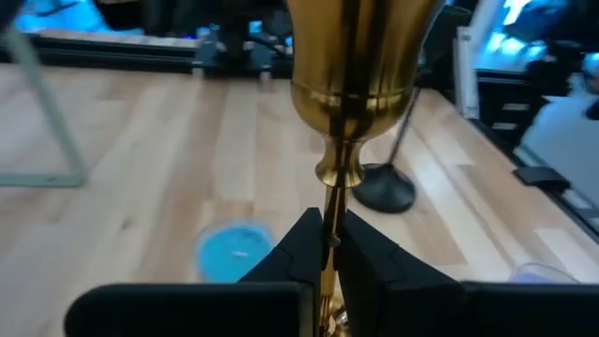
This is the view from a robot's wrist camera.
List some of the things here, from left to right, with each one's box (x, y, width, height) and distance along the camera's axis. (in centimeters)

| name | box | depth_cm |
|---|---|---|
| blue round lid | [195, 220, 78, 63] | 19.0 |
| black round stand | [352, 88, 67, 125] | 29.3 |

